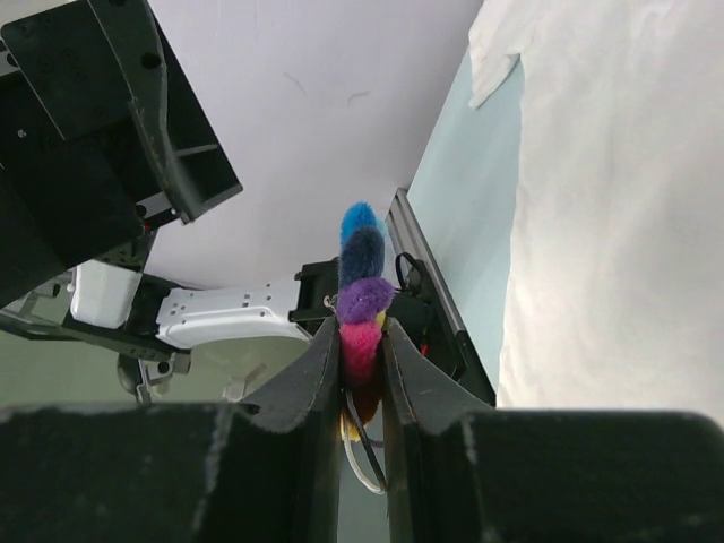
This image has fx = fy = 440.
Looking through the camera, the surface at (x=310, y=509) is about 0.064 m away.
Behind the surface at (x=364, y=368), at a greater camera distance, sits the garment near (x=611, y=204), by 0.170 m.
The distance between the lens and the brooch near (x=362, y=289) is 0.114 m.
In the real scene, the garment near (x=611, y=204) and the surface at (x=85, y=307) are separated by 0.500 m, point to point.
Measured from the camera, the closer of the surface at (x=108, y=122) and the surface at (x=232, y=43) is the surface at (x=108, y=122).
